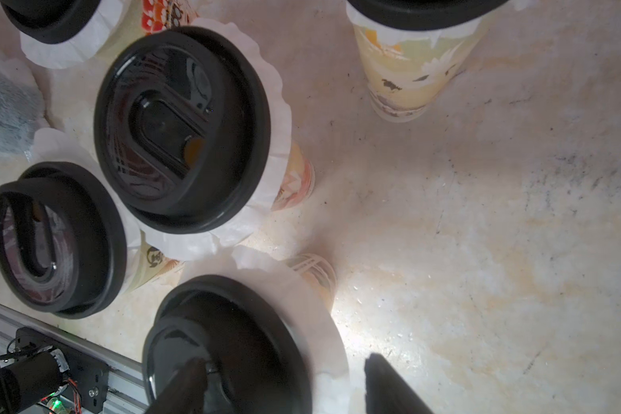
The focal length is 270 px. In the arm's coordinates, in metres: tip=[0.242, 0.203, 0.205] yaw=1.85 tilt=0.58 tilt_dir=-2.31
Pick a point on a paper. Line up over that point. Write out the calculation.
Paper: at (332, 365)
Where the gripper would land: (298, 358)
Error right in the picture ≈ 0.012 m
Error up in the picture ≈ -0.005 m
Picture right, in the arm's axes = (cos(yaw), sin(yaw)) = (cos(1.85), sin(1.85)) = (-0.276, 0.961)
Picture up, in the arm's axes = (-sin(yaw), cos(yaw)) = (-0.961, -0.276)
Move = error right × picture right + error up × picture up = 0.012 × (-0.276, 0.961) + (-0.005) × (-0.961, -0.276) = (0.001, 0.013) m
Target = tip + move = (0.242, 0.203) + (0.001, 0.013) = (0.243, 0.216) m
Length of the move = √(0.001² + 0.013²) = 0.013 m
Lined up before the move (within 0.02 m)? 0.013 < 0.02, so yes
